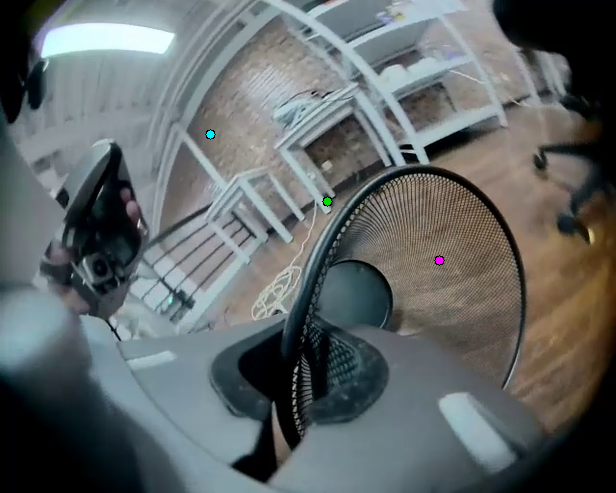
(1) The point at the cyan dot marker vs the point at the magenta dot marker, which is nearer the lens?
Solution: The point at the magenta dot marker.
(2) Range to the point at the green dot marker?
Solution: 1.6 m.
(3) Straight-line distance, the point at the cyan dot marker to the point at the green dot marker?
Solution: 1.9 m.
